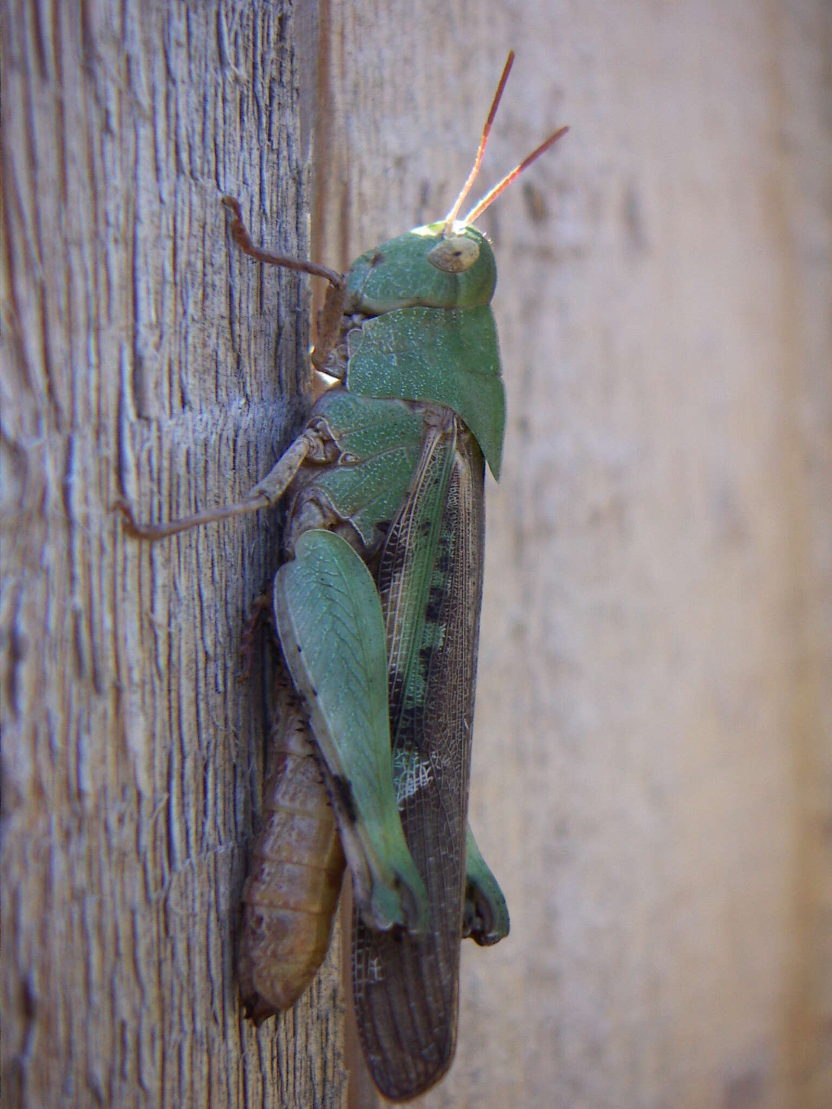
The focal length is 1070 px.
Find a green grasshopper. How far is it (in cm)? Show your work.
Pixel: (378, 642)
Edge pixels: (378, 1084), (511, 60)
Size in pixels = √((511 - 378)² + (1084 - 60)²) = 1033 px
True size ≈ 4.0 cm
Depth = focal length × true size / size in pixels = 1070 × 4.0 / 1033 = 4.1 cm
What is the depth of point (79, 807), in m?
0.032
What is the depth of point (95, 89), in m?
0.033
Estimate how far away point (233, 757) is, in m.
0.037
